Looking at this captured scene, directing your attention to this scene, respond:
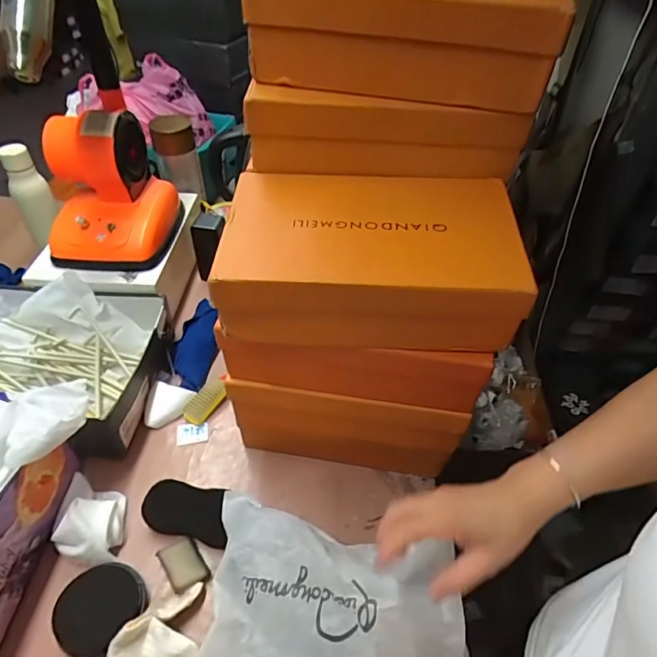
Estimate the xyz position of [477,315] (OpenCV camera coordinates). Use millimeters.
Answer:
(137, -12, 434)

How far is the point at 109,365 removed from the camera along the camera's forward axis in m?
0.765

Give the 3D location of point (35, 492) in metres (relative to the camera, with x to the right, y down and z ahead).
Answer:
(-0.343, 0.192, 0.554)

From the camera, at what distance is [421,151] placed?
498mm

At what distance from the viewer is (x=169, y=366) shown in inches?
31.50

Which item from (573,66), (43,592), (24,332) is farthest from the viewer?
(573,66)

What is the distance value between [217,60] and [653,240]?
1.081 metres

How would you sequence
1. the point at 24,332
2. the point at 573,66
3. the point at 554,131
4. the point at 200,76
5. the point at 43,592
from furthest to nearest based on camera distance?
the point at 200,76
the point at 554,131
the point at 573,66
the point at 24,332
the point at 43,592

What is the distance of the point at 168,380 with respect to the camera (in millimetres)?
774

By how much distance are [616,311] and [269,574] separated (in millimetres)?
1071

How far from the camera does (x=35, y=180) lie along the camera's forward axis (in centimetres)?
86.0

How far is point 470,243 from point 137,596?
1.861ft

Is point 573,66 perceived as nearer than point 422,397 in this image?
No

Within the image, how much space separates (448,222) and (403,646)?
0.441 meters

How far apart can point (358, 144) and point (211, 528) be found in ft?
1.623

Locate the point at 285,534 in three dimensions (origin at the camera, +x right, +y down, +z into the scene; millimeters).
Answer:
(-46, 223, 512)

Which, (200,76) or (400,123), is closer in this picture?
(400,123)

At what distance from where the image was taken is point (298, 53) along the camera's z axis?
0.458 meters

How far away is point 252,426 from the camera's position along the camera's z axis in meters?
0.631

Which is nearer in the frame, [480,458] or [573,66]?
[573,66]

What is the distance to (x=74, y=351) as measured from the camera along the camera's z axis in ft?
2.518

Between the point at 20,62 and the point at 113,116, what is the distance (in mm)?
176

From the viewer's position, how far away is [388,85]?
1.625ft
